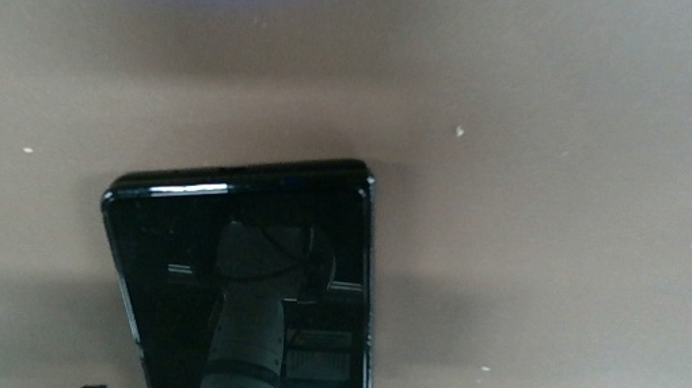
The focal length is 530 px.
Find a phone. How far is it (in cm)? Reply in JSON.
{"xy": [243, 263], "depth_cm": 14.4}
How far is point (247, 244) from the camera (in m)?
0.141
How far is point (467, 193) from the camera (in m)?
0.145
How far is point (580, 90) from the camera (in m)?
0.131
